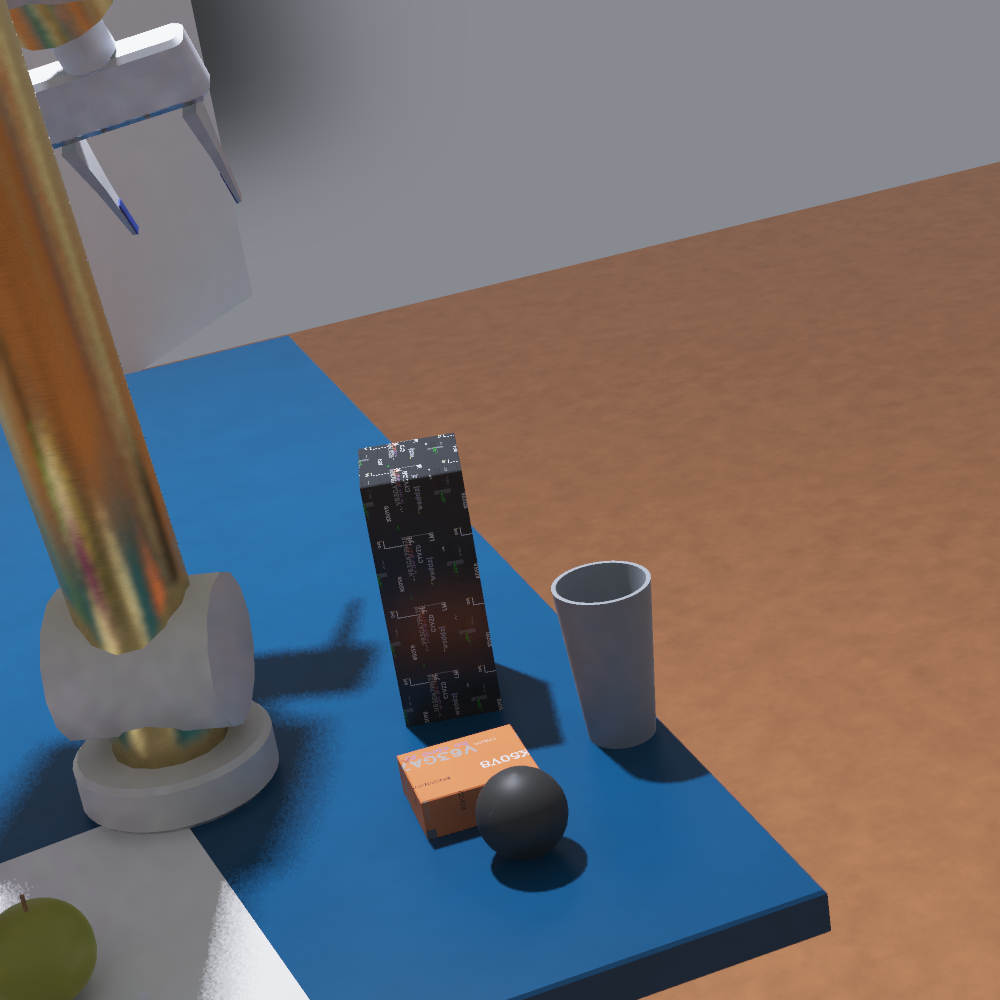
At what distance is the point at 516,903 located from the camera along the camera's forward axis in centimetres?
107.9

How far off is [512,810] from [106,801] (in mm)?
294

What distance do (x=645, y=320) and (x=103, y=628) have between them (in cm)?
421.1

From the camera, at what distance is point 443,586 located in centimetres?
126.0

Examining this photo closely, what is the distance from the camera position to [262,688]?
4.557 feet

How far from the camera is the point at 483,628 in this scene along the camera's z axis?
1.275m

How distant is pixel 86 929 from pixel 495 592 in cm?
52.4

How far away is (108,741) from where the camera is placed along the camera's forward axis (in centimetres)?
127.0

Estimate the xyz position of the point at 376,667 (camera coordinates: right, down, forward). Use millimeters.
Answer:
(-94, 127, 1392)

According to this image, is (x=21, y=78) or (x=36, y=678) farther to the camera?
(x=36, y=678)

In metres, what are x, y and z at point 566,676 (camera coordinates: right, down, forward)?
(0.048, 0.128, 1.332)

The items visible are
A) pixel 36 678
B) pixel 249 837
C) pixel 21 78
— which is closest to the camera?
pixel 21 78

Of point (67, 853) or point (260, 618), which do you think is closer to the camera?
point (67, 853)

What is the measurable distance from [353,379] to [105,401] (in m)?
4.103

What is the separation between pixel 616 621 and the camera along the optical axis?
118.1 cm

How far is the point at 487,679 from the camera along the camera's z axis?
50.76 inches

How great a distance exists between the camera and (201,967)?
1067 mm
